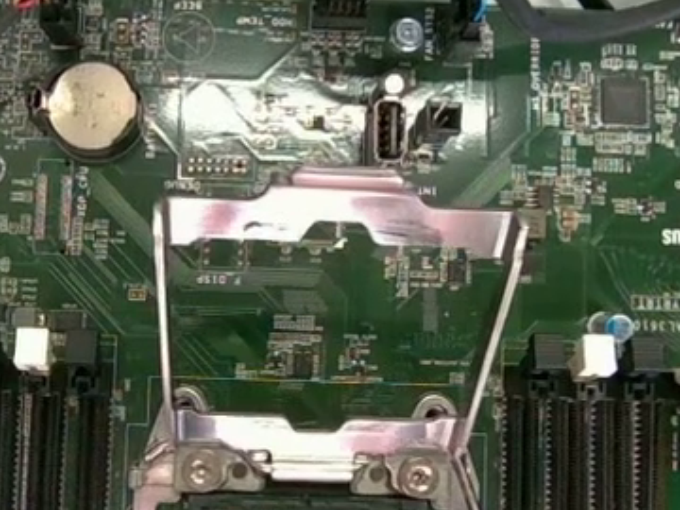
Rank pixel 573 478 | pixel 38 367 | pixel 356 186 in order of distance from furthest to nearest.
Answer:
pixel 573 478, pixel 38 367, pixel 356 186

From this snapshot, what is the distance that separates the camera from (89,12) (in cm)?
17.1

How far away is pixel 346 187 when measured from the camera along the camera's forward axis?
0.121 metres

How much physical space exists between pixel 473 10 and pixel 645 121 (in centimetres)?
5.2

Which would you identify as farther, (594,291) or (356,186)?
(594,291)

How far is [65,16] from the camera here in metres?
0.160

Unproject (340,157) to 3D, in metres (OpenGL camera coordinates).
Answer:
(0.000, 0.022, -0.174)

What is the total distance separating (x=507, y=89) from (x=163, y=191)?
0.083 meters

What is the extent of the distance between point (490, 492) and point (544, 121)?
0.086 m

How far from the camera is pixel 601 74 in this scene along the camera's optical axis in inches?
7.26

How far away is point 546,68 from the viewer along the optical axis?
0.183 metres

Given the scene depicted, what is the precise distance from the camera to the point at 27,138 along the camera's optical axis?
165mm

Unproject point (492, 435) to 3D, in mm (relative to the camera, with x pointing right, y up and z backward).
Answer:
(33, -40, -168)

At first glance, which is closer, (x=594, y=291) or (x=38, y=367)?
(x=38, y=367)

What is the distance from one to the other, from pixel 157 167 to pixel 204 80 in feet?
0.075

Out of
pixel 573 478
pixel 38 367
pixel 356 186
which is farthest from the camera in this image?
pixel 573 478

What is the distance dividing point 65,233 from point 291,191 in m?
0.068

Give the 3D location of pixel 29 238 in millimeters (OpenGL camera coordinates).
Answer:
(-70, 4, -162)

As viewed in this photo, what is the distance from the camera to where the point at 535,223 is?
0.576 feet

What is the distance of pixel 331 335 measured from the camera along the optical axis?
16.8 cm

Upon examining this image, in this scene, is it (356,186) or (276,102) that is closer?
(356,186)

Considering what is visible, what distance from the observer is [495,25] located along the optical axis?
18.3 centimetres

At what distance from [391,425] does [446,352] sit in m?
0.022
